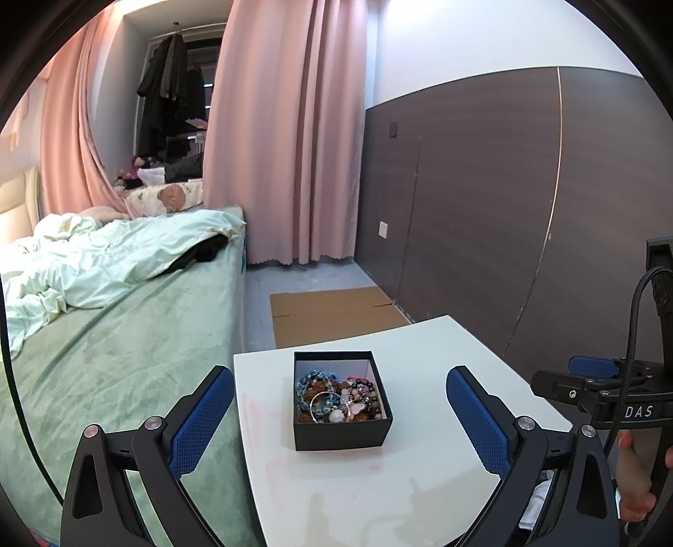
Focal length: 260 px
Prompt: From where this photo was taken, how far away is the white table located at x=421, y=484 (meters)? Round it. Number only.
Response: 0.22

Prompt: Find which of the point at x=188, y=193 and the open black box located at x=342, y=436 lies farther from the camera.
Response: point at x=188, y=193

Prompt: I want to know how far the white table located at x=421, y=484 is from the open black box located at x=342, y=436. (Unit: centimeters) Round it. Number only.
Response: 11

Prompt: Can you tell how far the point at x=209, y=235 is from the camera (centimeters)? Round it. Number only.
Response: 75

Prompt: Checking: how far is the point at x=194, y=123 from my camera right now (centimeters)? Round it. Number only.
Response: 132

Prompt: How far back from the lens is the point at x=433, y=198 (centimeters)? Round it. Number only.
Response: 103

